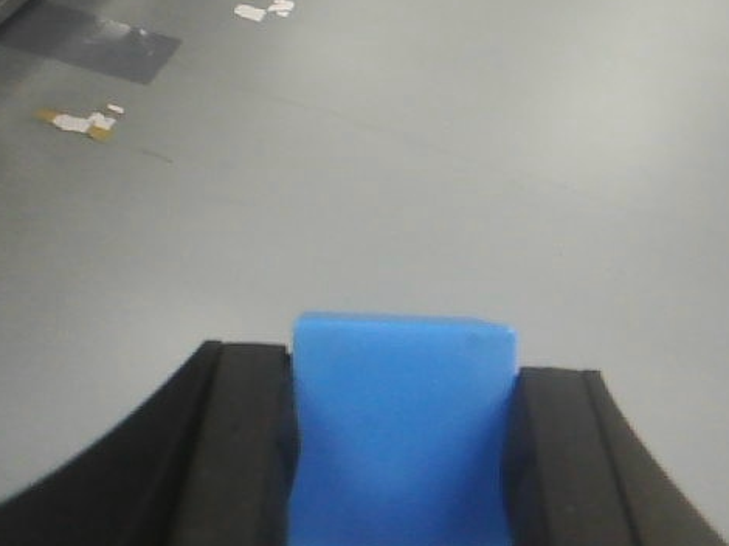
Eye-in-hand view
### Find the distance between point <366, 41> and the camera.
1.76 meters

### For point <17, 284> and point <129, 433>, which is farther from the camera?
point <17, 284>

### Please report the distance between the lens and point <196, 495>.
0.09 meters

